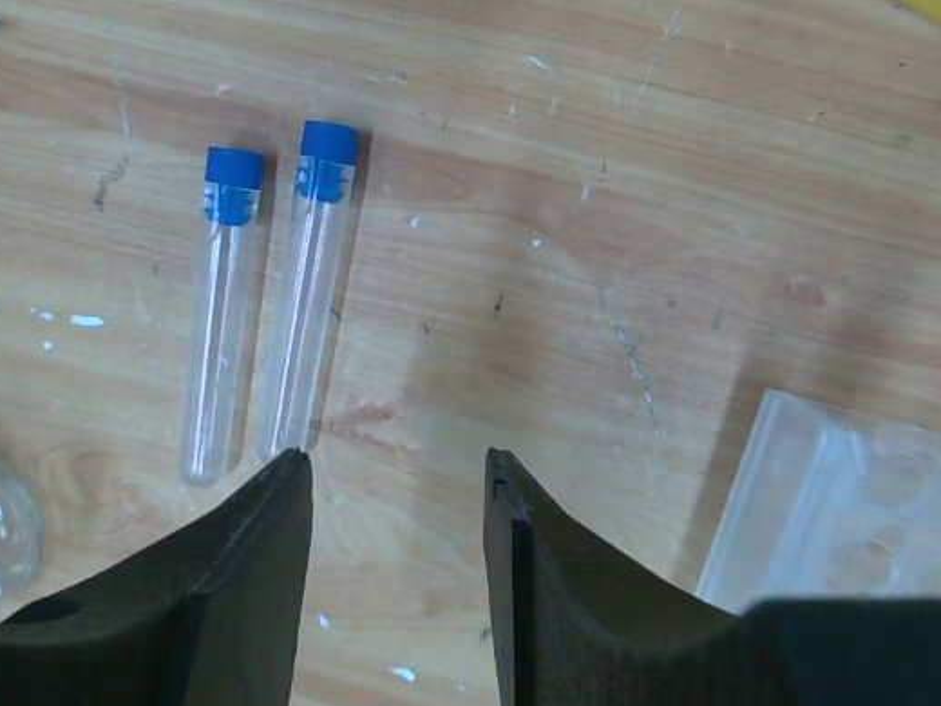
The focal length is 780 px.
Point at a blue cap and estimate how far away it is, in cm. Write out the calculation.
Position in the image: (332, 142)
Edge pixels: (323, 202), (332, 124)
Apparent span = sqrt((332 - 323)^2 + (202 - 124)^2) = 79 px
Actual span ≈ 1.7 cm
Distance from the camera = focal length * actual span / apparent span = 780 * 1.7 / 79 = 16.8 cm
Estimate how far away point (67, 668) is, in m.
0.049
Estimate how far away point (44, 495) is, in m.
0.211
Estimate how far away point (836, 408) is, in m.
0.185
